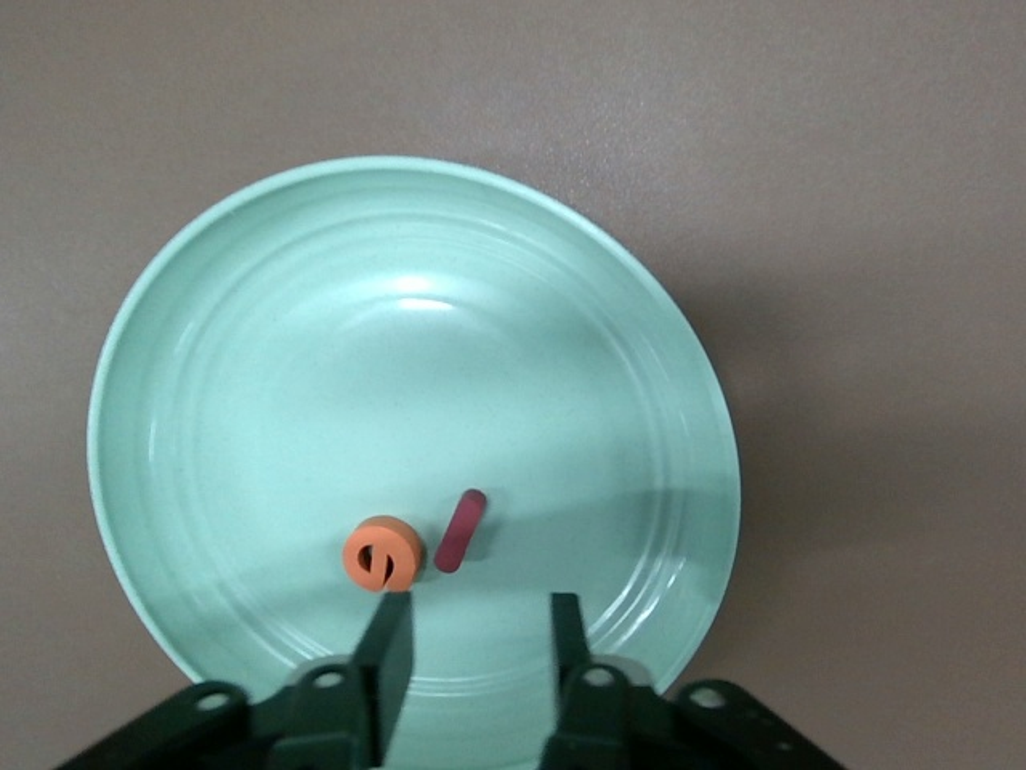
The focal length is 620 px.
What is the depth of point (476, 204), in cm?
17.0
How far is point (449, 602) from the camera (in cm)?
21.2
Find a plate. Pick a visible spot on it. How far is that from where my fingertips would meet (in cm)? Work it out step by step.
Where the fingertips would meet: pixel (479, 627), depth ≈ 16.4 cm
Plate: pixel (375, 336), depth ≈ 19.4 cm
Forward = object depth − fingertip depth = 19.4 − 16.4 = 3.0 cm
Right of the fingertips ≈ -3.4 cm
Down from the fingertips ≈ -8.0 cm
Straight-line distance = √(forward² + right² + down²) = √(3.0² + (-3.4)² + (-8.0)²) = 9.2 cm
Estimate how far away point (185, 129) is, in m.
0.190
